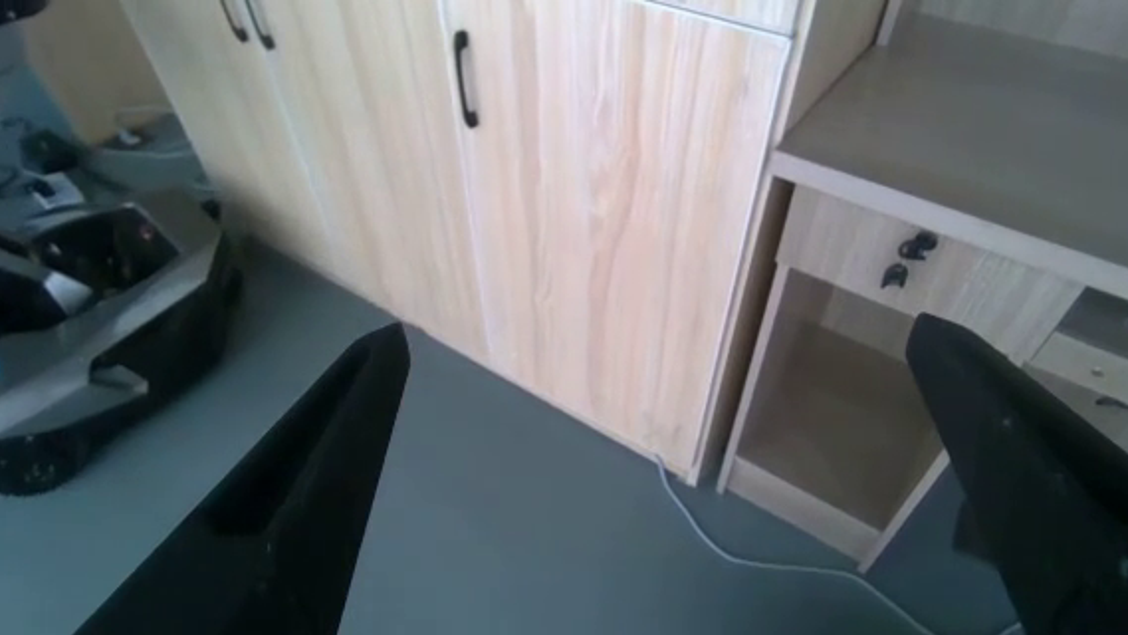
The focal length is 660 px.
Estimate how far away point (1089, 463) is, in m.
0.09
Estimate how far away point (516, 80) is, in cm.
77.4
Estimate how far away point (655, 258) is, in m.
0.83
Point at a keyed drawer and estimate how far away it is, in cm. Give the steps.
Position in the image: (918, 270)
Endpoints: (787, 221), (1053, 324)
Size in the image = sqrt((1053 - 787)^2 + (324 - 221)^2) = 285 px
Physical size ≈ 27.3 cm
Distance from the camera = focal length * physical size / size in the image = 660 * 27.3 / 285 = 63.2 cm
